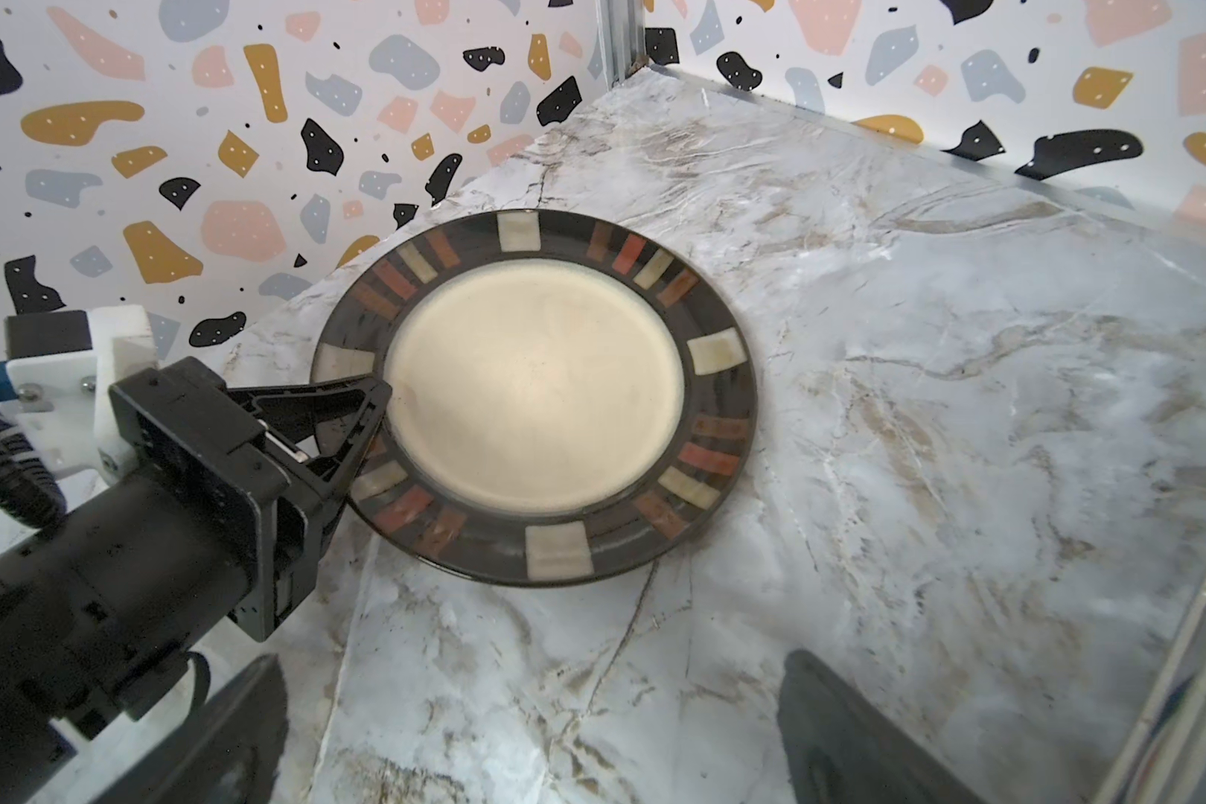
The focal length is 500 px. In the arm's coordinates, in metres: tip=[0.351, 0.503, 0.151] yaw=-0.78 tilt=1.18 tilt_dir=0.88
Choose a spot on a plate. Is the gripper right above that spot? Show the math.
Plate: pixel (557, 349)
Where the gripper would land: (603, 762)
Gap right in the picture ≈ -0.005 m
Gap up in the picture ≈ 0.181 m
Picture right, in the arm's axes = (cos(yaw), sin(yaw)) = (cos(-0.78), sin(-0.78)) = (0.711, -0.703)
Picture up, in the arm's axes = (-sin(yaw), cos(yaw)) = (0.703, 0.711)
Move = gap right × picture right + gap up × picture up = -0.005 × (0.711, -0.703) + 0.181 × (0.703, 0.711) = (0.124, 0.132) m
Target = tip + move = (0.351, 0.503) + (0.124, 0.132) = (0.475, 0.635) m
Distance to move = √(0.124² + 0.132²) = 0.181 m
Lined up (within 0.02 m)? 0.181 ≥ 0.02, so no
